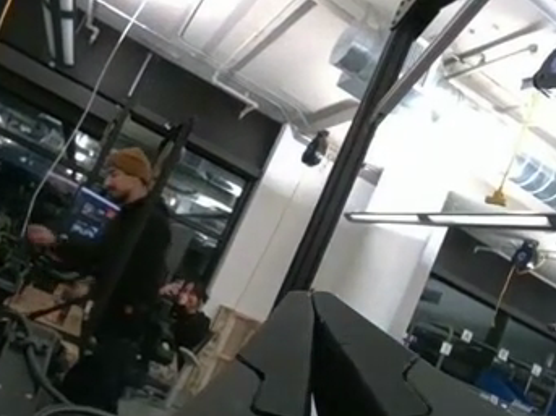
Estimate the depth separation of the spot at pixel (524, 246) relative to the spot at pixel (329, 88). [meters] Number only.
0.68
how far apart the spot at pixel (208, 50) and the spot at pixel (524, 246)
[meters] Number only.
2.75
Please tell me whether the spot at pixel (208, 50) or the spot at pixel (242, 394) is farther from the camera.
spot at pixel (208, 50)
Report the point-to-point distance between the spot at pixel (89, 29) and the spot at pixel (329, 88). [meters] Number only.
1.73
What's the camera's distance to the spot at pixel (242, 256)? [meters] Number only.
3.67
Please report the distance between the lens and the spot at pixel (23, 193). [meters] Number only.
3.42
